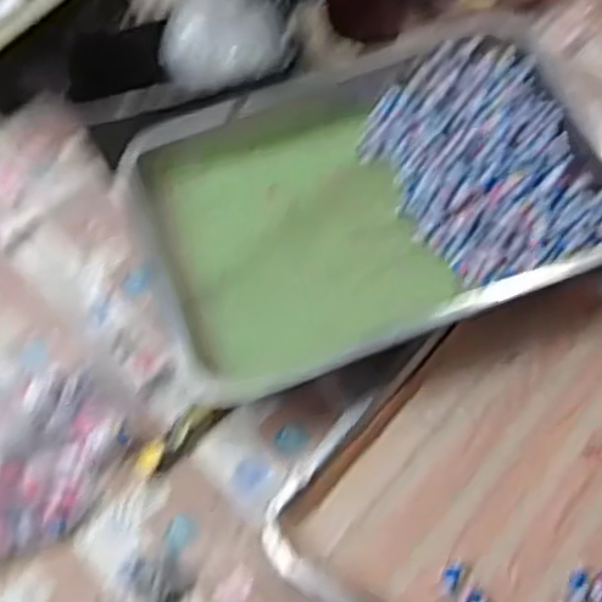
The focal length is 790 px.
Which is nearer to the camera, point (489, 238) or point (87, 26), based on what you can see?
point (489, 238)

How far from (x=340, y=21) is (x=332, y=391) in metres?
0.349

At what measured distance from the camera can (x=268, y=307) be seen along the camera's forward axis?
23.52 inches

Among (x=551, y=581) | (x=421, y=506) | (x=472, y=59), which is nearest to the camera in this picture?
(x=551, y=581)

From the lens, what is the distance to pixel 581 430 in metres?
0.520

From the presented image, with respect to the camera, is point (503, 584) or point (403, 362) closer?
point (503, 584)

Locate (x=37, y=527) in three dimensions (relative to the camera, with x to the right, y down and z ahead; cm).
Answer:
(-17.0, 14.8, 52.4)

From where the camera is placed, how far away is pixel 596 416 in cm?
52.2

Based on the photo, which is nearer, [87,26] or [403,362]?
[403,362]

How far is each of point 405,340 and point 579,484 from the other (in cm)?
15.8

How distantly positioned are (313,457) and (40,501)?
17.9 centimetres

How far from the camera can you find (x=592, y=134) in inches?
23.29

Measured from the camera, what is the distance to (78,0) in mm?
671

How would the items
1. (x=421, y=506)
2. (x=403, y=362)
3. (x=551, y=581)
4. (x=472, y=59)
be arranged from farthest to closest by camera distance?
1. (x=472, y=59)
2. (x=403, y=362)
3. (x=421, y=506)
4. (x=551, y=581)

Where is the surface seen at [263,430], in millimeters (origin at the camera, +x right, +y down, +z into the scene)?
(-25, 92, 555)

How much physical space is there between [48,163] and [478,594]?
0.509 m

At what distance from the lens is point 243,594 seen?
0.487 m

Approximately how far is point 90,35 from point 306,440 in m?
0.371

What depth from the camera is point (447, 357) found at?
55.5 cm

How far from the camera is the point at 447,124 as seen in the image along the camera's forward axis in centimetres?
63.0

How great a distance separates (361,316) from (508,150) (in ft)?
0.566

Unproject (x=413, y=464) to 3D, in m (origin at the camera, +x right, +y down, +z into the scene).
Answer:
(0.076, 0.111, 0.521)

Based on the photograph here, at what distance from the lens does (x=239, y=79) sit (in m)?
0.648
